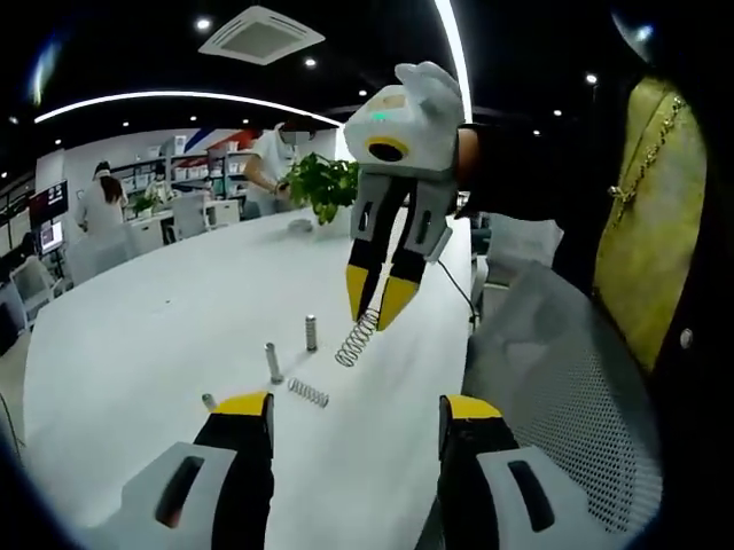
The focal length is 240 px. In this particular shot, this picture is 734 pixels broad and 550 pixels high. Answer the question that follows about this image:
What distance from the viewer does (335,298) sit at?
1.587ft

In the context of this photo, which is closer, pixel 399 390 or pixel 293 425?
pixel 293 425

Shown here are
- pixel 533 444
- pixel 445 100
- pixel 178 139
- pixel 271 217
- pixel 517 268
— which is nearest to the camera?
pixel 445 100

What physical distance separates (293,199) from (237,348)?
2.276 feet

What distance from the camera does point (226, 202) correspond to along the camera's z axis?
9.056 feet

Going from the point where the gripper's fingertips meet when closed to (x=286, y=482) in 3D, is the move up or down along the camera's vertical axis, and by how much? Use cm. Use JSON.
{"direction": "down", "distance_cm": 12.2}

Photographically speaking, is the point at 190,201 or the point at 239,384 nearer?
the point at 239,384

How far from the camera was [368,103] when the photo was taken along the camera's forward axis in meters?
0.124

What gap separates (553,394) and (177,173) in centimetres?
571.8

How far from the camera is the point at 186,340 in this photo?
321 mm

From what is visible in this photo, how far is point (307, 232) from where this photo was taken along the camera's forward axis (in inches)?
39.65

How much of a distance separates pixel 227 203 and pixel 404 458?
11.194 ft

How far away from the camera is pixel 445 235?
17.0 cm

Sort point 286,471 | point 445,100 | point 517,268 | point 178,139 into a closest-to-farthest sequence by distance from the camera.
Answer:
point 445,100 → point 286,471 → point 517,268 → point 178,139

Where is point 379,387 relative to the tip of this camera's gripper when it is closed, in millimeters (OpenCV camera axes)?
(19, 68, 163)

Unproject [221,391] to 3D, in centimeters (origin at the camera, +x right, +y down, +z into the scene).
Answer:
(-17.4, 13.4, 24.6)

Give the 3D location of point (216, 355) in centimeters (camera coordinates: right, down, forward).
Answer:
(-21.5, 10.6, 30.3)

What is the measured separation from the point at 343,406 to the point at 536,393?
0.694 feet

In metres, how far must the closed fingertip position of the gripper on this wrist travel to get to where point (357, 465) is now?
0.132

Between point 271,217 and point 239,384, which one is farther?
point 271,217

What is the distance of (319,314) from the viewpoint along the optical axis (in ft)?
1.399

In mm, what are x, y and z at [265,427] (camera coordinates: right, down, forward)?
(-38, 57, 78)

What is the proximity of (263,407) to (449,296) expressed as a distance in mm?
487

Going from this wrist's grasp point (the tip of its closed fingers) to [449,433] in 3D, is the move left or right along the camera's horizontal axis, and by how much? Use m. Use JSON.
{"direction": "right", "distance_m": 0.030}

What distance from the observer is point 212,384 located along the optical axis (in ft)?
0.830

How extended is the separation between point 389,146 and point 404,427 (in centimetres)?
25.9

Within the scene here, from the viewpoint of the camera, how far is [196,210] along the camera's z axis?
7.333 ft
